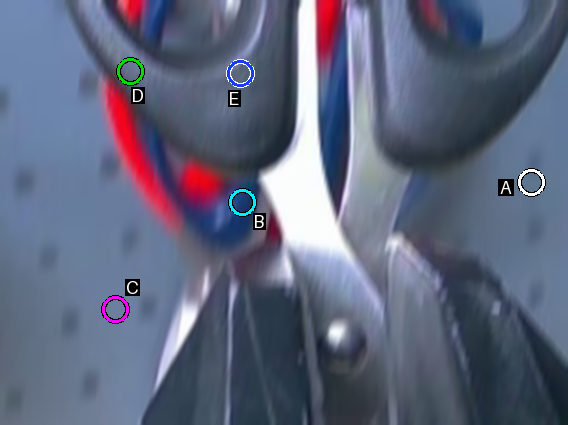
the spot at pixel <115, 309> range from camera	26.1 cm
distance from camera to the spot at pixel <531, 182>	25.6 cm
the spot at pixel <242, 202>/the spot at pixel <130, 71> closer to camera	The spot at pixel <130, 71>
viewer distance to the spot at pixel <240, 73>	9.9 cm
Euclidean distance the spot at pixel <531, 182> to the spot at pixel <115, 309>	13.0 cm
